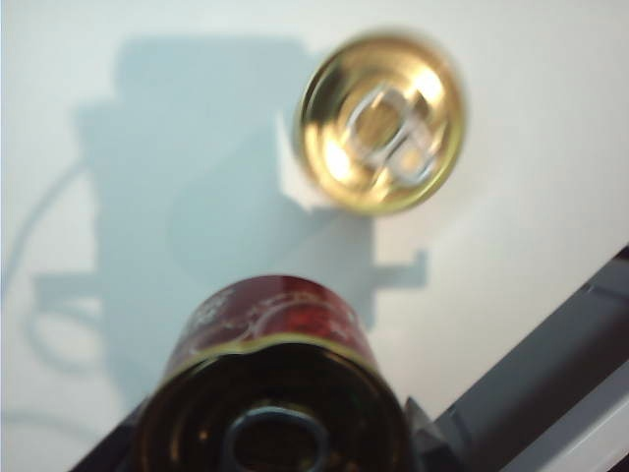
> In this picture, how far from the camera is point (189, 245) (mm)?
217
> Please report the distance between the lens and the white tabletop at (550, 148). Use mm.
220
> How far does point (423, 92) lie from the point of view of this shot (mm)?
140
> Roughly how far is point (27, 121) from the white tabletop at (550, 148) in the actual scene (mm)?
245
